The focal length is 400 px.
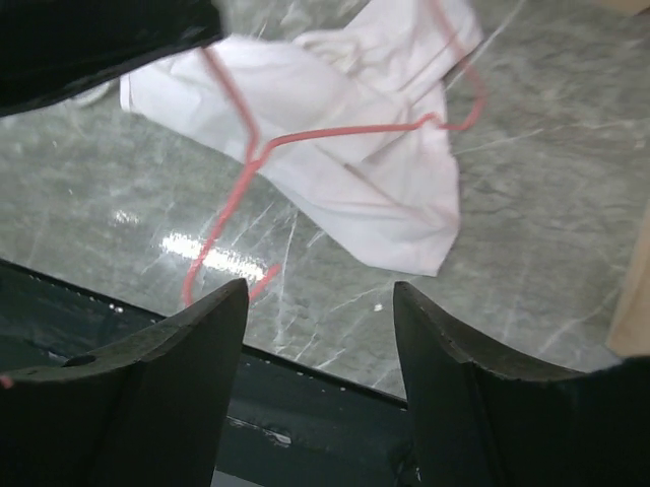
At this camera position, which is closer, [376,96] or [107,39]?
[107,39]

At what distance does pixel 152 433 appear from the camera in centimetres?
7.5

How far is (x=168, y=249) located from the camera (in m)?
0.36

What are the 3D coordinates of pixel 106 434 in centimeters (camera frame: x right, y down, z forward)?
(-3.5, 3.0, 6.1)

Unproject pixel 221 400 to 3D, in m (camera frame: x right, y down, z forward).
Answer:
(-0.033, 0.048, 0.120)

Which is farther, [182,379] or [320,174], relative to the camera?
[320,174]

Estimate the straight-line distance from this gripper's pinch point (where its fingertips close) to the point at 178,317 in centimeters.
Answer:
5.6

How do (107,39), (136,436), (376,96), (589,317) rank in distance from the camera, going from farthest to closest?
(589,317)
(376,96)
(107,39)
(136,436)

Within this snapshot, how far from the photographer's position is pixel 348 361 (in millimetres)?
361

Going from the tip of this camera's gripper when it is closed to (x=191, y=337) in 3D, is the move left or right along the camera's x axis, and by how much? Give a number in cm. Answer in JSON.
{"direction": "left", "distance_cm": 2.8}

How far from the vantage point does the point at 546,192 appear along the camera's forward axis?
0.34m

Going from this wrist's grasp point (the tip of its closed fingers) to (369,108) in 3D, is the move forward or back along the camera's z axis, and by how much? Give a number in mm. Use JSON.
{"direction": "forward", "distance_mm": 165}

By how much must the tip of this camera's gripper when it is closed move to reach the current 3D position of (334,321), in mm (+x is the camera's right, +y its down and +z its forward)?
(7, 53, 209)

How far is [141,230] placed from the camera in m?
0.36

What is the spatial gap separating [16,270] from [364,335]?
12.85 inches

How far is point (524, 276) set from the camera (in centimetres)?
34.8

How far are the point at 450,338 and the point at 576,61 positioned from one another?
34.7 centimetres

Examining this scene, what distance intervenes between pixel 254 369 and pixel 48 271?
21.2 cm

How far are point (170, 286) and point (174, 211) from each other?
6.9 cm

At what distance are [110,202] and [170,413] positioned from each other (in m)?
0.33

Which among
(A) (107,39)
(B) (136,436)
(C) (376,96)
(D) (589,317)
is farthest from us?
(D) (589,317)

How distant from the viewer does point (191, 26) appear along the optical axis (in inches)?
5.29

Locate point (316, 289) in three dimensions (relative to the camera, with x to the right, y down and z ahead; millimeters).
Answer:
(-15, 43, 357)

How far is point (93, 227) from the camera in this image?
361 mm

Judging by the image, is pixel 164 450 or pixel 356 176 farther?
pixel 356 176

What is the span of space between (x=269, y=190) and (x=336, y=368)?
171mm

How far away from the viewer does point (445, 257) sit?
1.119 feet
